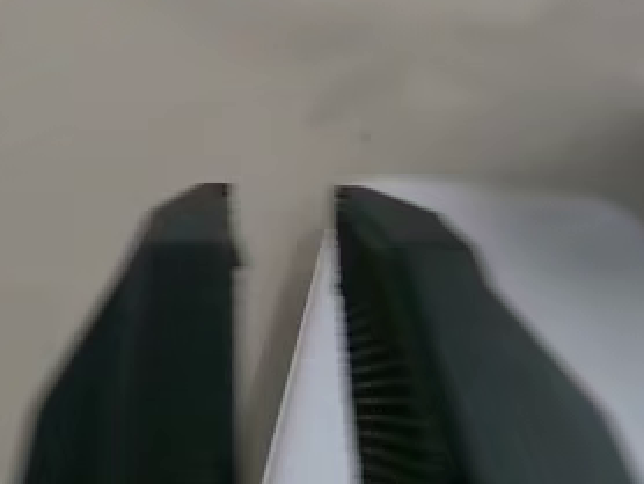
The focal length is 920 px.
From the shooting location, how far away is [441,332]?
7.2 cm

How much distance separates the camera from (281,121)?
356mm

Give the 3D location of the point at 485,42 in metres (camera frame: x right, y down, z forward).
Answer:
(0.073, -0.090, 0.415)

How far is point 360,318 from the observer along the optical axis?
8.3 cm

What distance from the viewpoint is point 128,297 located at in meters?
0.073

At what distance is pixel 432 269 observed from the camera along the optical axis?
78 millimetres

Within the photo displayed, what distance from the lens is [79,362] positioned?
70mm

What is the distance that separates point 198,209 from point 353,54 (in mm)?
326

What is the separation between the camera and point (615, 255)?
0.957ft

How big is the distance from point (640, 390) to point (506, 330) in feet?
0.613

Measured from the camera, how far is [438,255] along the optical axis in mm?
80

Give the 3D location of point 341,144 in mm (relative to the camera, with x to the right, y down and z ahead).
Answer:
(7, -37, 342)

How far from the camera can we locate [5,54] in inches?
15.80

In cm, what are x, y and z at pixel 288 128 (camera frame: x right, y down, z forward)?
(-1.3, -4.4, 35.1)
